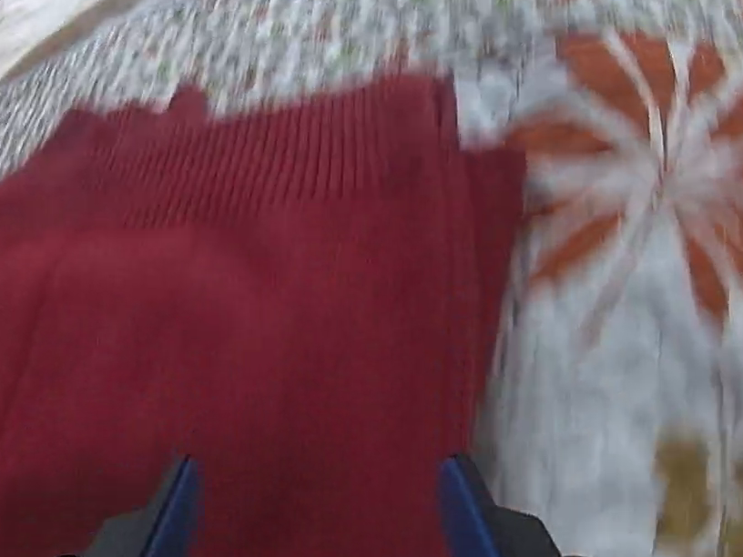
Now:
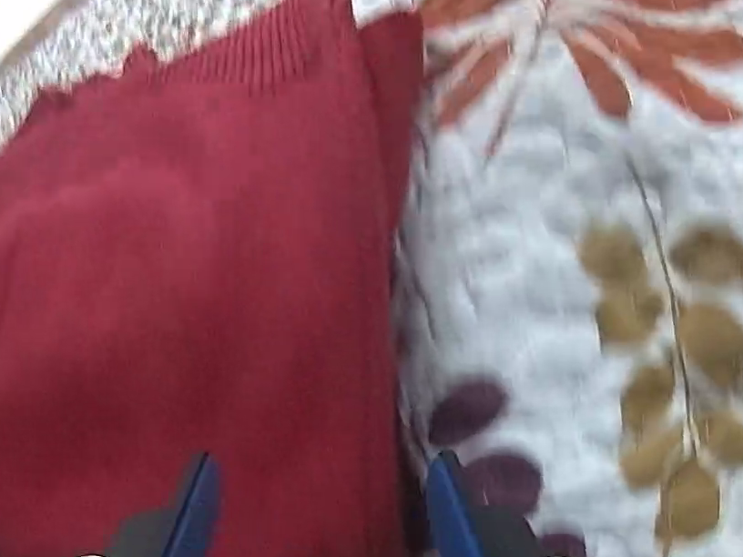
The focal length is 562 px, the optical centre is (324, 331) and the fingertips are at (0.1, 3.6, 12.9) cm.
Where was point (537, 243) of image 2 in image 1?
[617, 437]
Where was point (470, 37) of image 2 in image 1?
[576, 187]
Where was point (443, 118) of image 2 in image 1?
[539, 274]
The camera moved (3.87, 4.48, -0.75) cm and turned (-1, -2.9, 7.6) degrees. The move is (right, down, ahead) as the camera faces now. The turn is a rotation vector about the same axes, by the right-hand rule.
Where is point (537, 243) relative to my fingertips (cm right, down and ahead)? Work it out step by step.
Same point in image 1: (617, 437)
Lens distortion: too large to triangulate
Depth ≈ 15.9 cm
Right of the camera ≈ 6.4 cm
Down from the camera ≈ -2.6 cm
Offset = (right, down, depth) - fingertips = (6.4, -2.6, 15.9) - (0.1, 3.6, 12.9) = (6.3, -6.2, 3.0) cm
Between the fingers? no
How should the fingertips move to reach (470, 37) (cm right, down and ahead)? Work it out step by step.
Same point in image 1: (576, 187)
Lens distortion: significant, but it mostly cancels in the depth
With the camera's turn undone = (576, 187) rotated by (1, 2.9, -7.6) degrees = (590, 138)
Disparity in x = 590 - 470 = 120 px
Pixels from centre = 590 - 324 = 266 px
Depth = (focal length * move right - pixels from centre * move ahead) / disparity = (562 * 3.87 - 266 * (-0.75)) / 120 = (2174.94 - (-199.5)) / 120 = 2374.44 / 120 = 19.8 cm
Right of the camera ≈ 5.8 cm
Down from the camera ≈ -11.8 cm
Offset = (right, down, depth) - fingertips = (5.8, -11.8, 19.8) - (0.1, 3.6, 12.9) = (5.7, -15.4, 6.9) cm
Between the fingers? no
